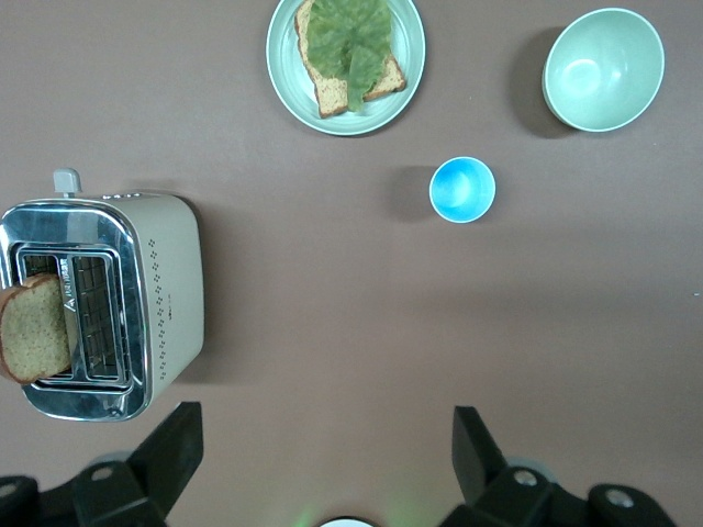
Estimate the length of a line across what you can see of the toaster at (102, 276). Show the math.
Physical size ≈ 25.5 cm
Opposite edges: (102, 197), (102, 421)
Size in pixels = 421 − 197 = 224 px
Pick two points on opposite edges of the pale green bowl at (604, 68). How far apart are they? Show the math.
Physical size ≈ 13.3 cm
Opposite edges: (553, 44), (655, 95)
Size in pixels = √((655 − 553)² + (95 − 44)²) = 114 px
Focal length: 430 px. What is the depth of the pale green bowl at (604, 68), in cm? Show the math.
Depth = focal length × physical size ÷ size in pixels = 430 × 13.3 ÷ 114 = 50.2 cm
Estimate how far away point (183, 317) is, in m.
0.547
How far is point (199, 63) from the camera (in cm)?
55.9
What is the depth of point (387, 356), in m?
0.638
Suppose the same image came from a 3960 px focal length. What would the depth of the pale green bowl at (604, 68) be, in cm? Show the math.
Depth = focal length × physical size ÷ size in pixels = 3960 × 13.3 ÷ 114 = 462.0 cm
